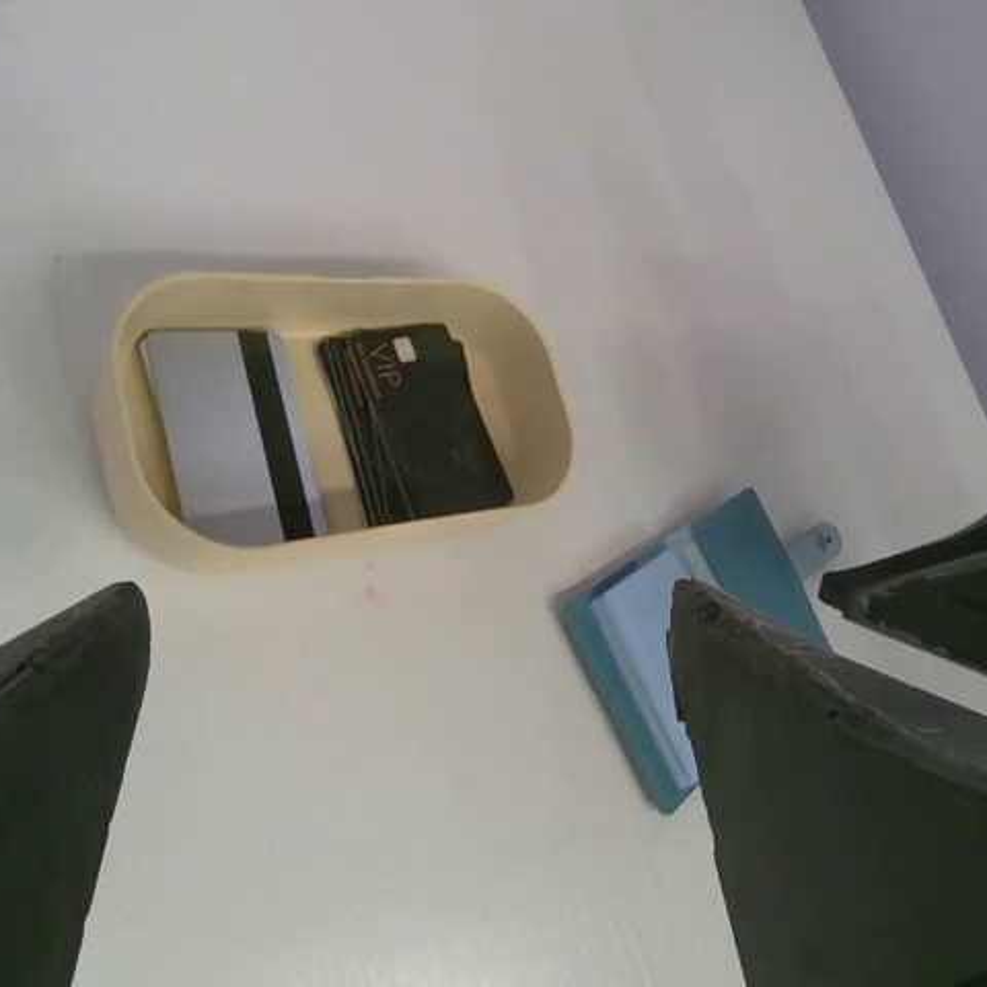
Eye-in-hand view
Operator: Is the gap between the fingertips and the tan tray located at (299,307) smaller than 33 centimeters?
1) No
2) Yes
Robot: 2) Yes
